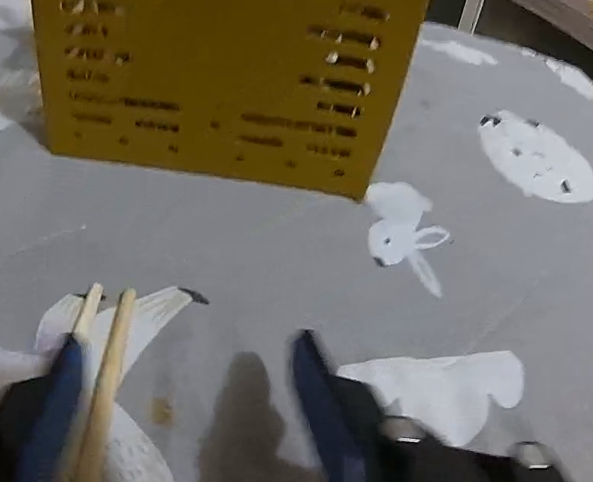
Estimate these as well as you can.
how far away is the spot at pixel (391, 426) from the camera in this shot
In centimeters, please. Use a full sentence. From the lens, the spot at pixel (391, 426) is about 8.4 centimeters away.
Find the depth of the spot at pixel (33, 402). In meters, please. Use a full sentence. In camera coordinates, the spot at pixel (33, 402) has a depth of 0.077 meters.
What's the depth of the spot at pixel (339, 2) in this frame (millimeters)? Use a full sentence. From the lens, the spot at pixel (339, 2) is about 153 millimeters away.
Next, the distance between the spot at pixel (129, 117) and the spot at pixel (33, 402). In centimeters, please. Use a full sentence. As the crow flies, the spot at pixel (129, 117) to the spot at pixel (33, 402) is 13.8 centimeters.
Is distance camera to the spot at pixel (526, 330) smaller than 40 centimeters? yes
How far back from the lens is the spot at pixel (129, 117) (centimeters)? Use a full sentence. In camera coordinates, the spot at pixel (129, 117) has a depth of 18.4 centimeters.
